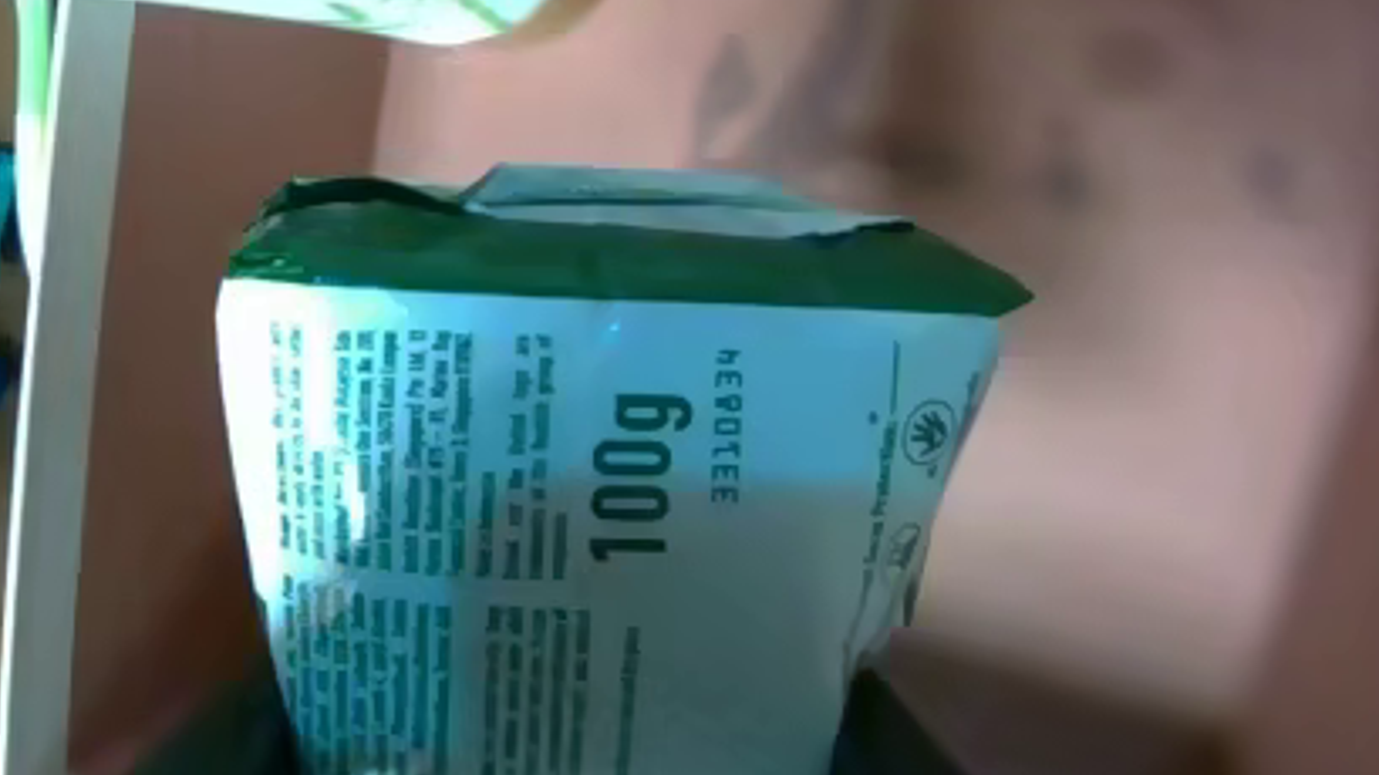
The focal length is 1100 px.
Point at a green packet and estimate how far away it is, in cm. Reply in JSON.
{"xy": [608, 382], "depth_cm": 6.5}
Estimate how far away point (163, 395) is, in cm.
18.1
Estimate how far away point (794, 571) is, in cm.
6.8
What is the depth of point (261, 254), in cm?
6.5
